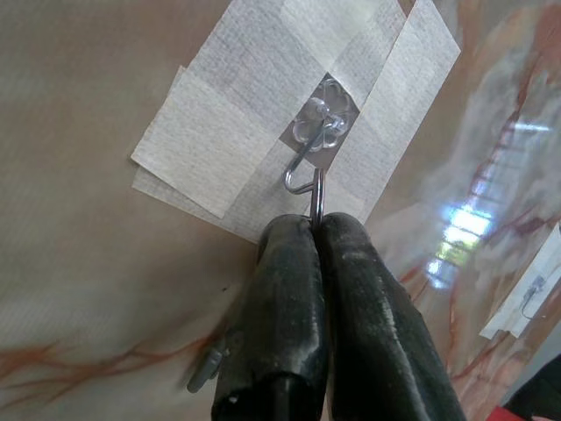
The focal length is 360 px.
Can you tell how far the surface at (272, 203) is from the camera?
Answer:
112 mm
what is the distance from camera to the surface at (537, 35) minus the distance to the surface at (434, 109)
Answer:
22 mm
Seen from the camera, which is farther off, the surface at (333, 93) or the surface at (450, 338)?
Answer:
the surface at (450, 338)
